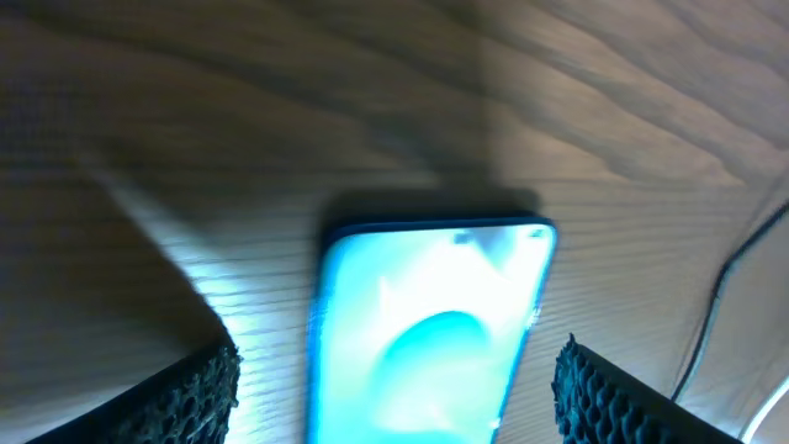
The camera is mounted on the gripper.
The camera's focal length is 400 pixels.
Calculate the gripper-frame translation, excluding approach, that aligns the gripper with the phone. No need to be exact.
Translate 9mm to the right and 3mm up.
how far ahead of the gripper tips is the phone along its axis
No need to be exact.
Roughly 18mm.
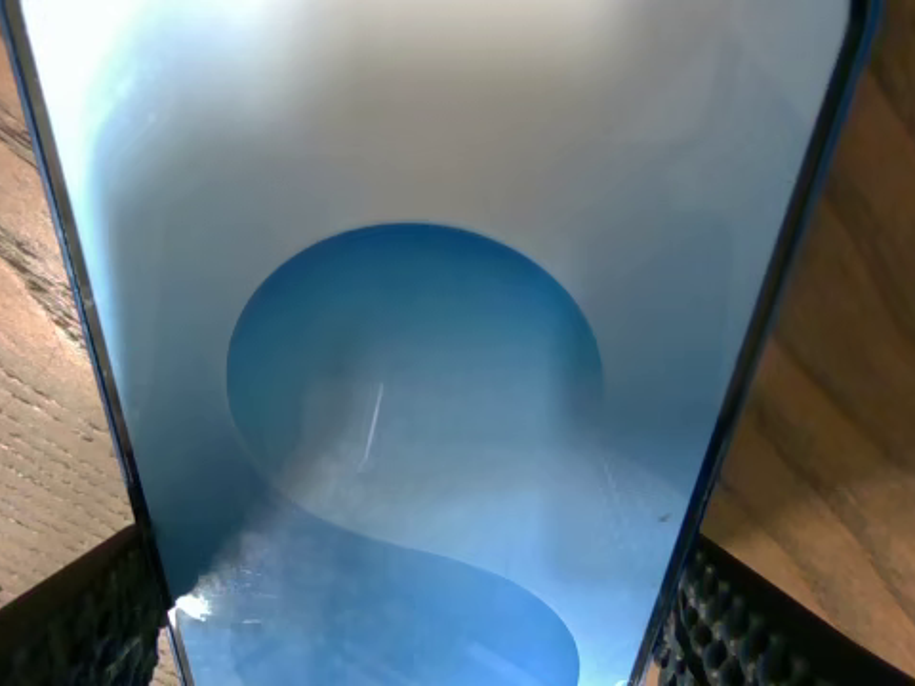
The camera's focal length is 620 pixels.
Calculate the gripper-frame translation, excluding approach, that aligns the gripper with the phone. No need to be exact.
Translate 3mm to the right and 57mm up.
